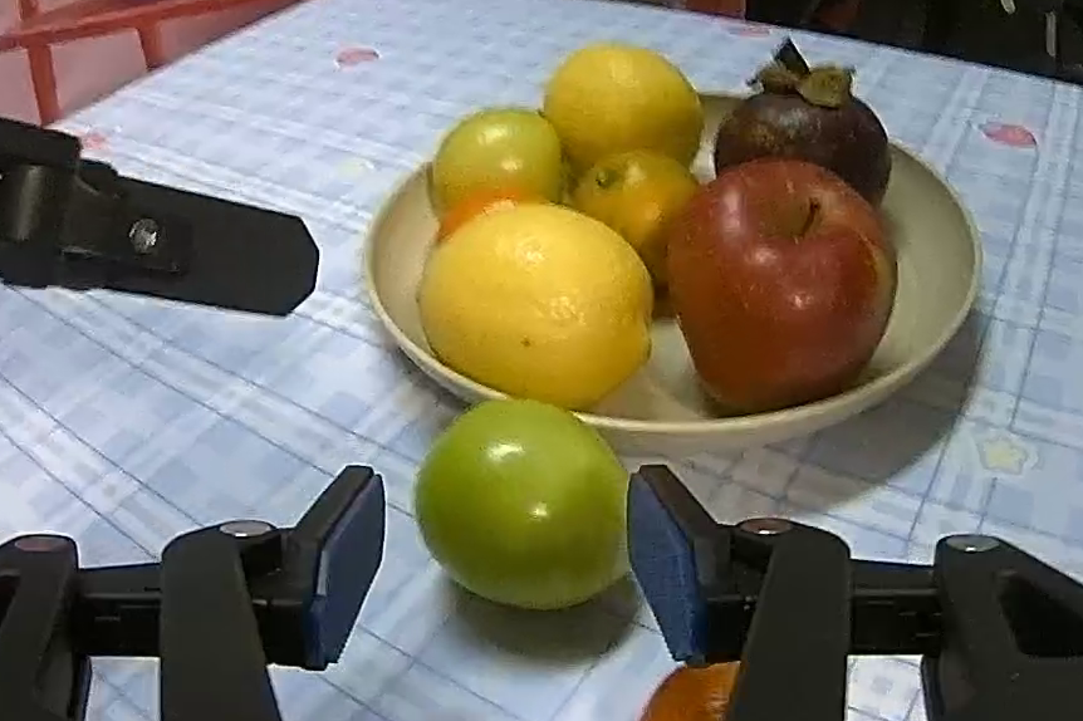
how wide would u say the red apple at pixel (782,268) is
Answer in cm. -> Probably around 5.7 centimeters.
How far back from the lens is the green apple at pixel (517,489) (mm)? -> Its depth is about 188 millimeters.
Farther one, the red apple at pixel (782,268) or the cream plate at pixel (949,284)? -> That's the cream plate.
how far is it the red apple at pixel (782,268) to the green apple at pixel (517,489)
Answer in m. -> Best guess: 0.084 meters.
